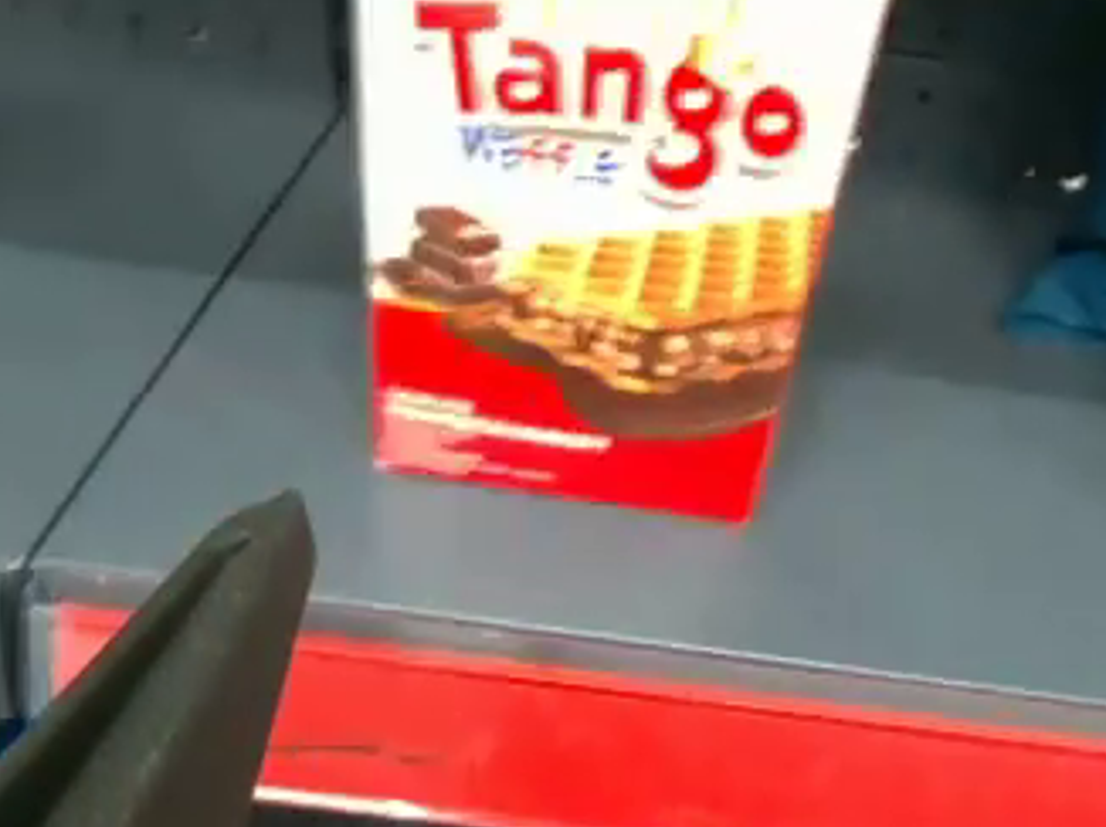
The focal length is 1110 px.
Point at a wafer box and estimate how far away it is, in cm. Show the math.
Location: (602, 235)
Opposite edges: (364, 240), (826, 240)
Apparent size = 826 − 364 = 462 px
Real size ≈ 9.8 cm
Distance = focal length × real size / apparent size = 1110 × 9.8 / 462 = 23.5 cm
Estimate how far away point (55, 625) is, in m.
0.24
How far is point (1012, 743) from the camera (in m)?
0.26
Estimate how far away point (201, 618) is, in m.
0.10
